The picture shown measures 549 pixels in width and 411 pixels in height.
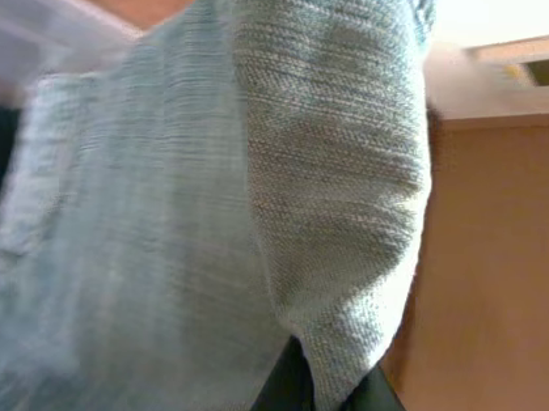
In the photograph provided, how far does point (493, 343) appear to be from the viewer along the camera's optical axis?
71.0 cm

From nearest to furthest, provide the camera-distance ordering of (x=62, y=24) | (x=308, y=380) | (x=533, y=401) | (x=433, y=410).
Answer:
(x=308, y=380)
(x=62, y=24)
(x=533, y=401)
(x=433, y=410)

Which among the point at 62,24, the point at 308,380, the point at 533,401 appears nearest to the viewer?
the point at 308,380

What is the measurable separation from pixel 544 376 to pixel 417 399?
9.19 inches

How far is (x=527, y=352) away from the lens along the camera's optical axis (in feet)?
2.203

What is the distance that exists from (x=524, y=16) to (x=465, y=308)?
1.669 feet

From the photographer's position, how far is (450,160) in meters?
0.822

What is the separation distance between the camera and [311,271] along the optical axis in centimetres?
8.8

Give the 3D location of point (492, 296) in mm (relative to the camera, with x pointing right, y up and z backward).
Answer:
(394, -166, -726)

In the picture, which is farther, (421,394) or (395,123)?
(421,394)

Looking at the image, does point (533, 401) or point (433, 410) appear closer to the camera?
point (533, 401)

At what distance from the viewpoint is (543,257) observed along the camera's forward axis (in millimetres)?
682

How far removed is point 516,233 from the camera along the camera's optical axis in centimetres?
71.6

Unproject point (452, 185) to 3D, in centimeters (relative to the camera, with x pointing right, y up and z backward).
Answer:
(35.5, 4.0, -80.8)

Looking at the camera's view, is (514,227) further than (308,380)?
Yes

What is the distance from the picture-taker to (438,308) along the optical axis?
782mm

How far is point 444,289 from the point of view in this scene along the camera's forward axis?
2.561 feet

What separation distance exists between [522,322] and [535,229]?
16.4 cm

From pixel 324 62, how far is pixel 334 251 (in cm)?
4.0

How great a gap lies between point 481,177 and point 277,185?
796 mm

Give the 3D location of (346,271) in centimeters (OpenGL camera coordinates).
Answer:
(1.5, -1.3, -8.5)

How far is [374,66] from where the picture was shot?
0.087 meters
